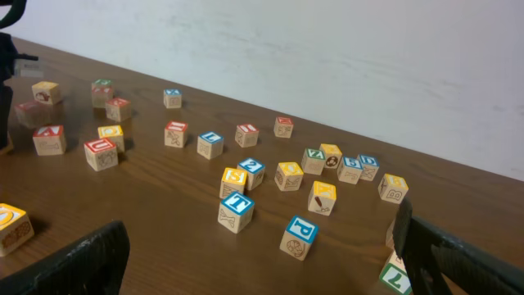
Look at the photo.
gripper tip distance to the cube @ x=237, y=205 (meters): 0.211
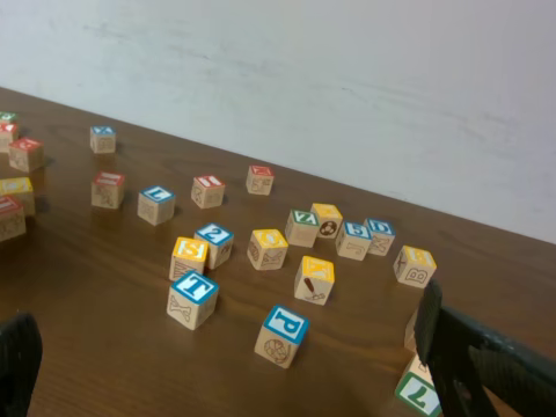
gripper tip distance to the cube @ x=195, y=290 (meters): 0.211
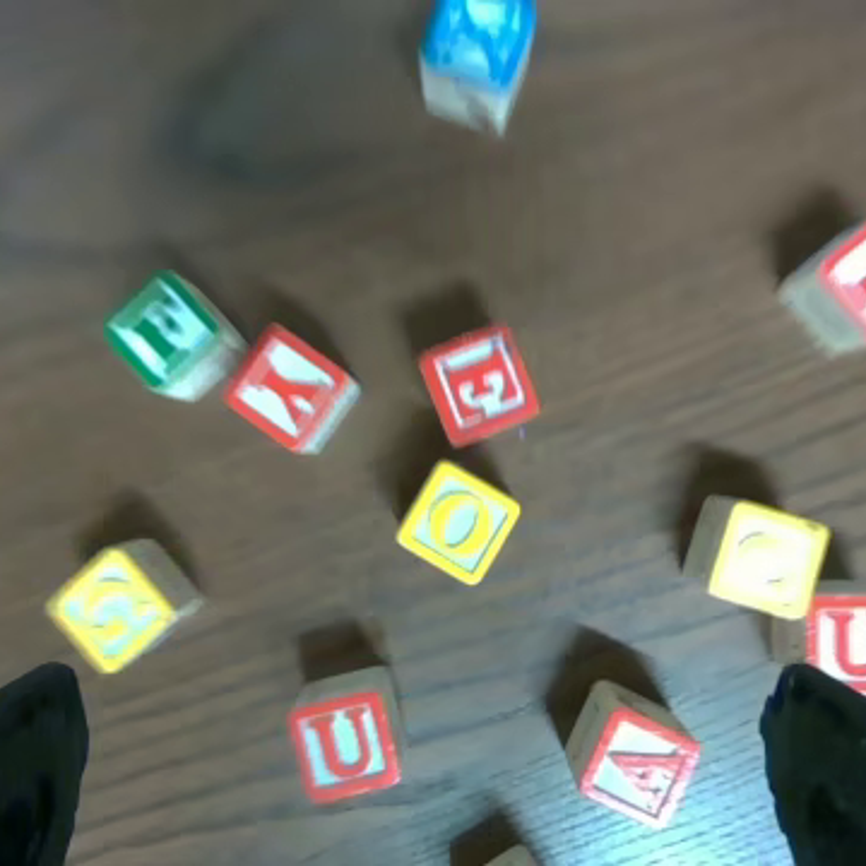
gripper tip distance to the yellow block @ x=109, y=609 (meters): 0.182
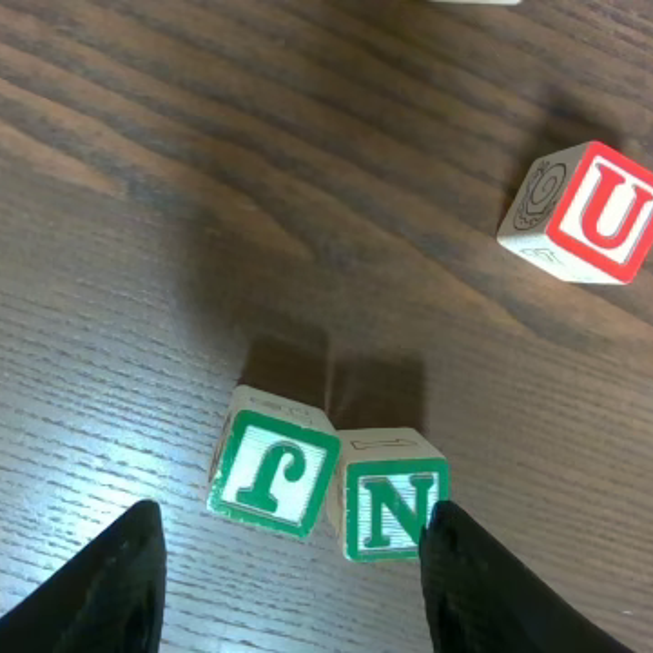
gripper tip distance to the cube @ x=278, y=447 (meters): 0.062
